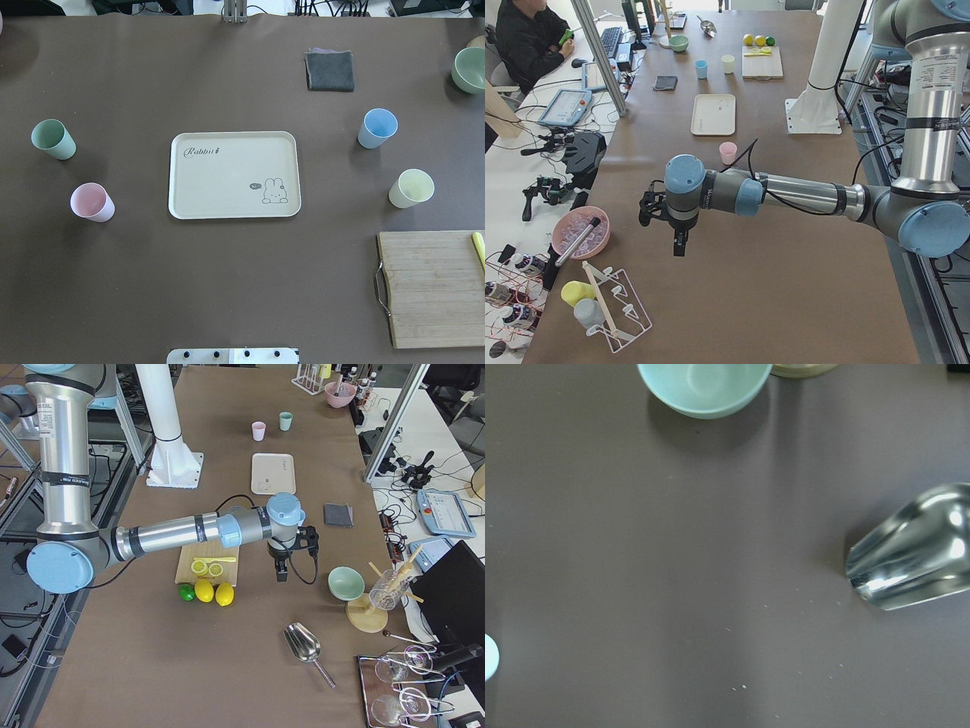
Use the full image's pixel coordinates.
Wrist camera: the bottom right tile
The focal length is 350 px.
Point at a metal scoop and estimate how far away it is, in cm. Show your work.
Pixel: (913, 549)
Edges: (902, 508), (927, 601)
Size in the image = sqrt((927 - 902)^2 + (601 - 508)^2) = 96 px
Physical size: about 9.3 cm
Depth = focal length * physical size / size in the image = 350 * 9.3 / 96 = 33.9 cm
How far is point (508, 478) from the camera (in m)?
0.40
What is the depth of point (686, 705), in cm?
36.5
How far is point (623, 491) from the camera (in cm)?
38.7
